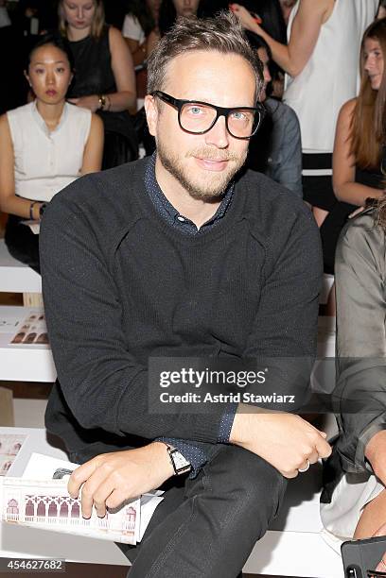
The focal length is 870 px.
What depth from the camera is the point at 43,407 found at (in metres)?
2.92

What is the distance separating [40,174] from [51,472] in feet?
5.83

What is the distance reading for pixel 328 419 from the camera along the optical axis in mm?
2324

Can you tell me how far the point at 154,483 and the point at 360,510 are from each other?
15.4 inches

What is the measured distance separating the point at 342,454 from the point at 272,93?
191 cm

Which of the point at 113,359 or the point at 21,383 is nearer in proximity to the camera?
the point at 113,359

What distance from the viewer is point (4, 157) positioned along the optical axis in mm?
3068

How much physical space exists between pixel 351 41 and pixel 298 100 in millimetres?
290

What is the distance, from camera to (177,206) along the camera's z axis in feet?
5.50

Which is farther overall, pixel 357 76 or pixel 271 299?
pixel 357 76

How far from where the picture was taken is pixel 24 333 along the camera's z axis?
249 cm

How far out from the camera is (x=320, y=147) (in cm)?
334

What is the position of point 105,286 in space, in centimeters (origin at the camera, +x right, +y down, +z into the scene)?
(-16, 0, 164)

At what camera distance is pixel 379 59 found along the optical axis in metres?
2.78

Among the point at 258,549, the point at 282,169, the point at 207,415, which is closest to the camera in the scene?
the point at 207,415

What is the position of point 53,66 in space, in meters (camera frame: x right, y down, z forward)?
(-0.49, -0.79, 3.08)

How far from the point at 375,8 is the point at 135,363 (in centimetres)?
230

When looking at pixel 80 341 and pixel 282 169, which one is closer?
pixel 80 341

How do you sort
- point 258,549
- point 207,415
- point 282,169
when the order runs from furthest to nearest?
point 282,169, point 258,549, point 207,415

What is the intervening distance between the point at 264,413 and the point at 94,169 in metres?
1.83

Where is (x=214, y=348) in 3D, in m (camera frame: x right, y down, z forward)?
(0.04, 0.12, 1.75)

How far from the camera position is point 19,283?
2873 mm

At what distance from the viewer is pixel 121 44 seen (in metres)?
3.71
